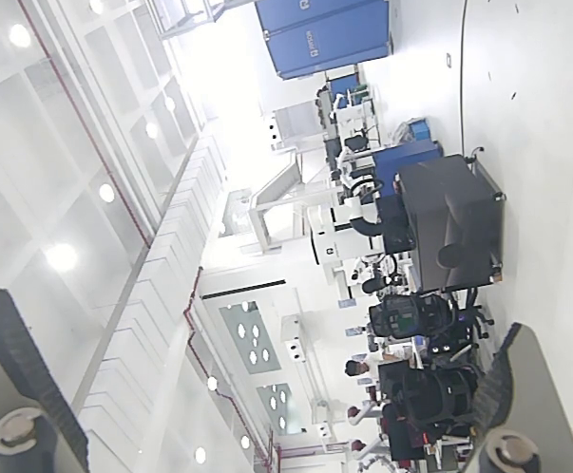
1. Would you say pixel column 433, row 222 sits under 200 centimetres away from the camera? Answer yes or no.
No.
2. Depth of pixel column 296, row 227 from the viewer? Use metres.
7.537 metres.
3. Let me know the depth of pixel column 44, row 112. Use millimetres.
5424 millimetres.
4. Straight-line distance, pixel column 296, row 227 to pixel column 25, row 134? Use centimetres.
404.0 centimetres.
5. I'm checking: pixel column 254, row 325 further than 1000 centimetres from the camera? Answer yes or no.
No.
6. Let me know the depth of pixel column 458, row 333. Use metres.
4.068 metres.
